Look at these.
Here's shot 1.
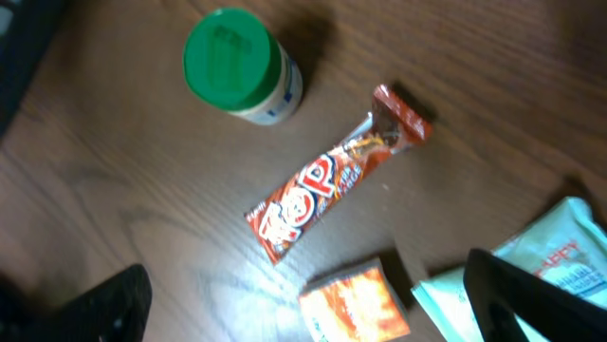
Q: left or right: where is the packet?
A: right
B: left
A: A
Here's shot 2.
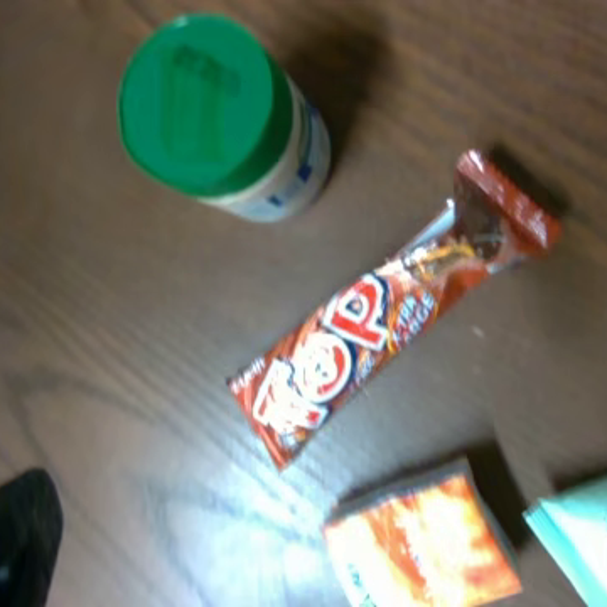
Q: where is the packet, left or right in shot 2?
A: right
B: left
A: A
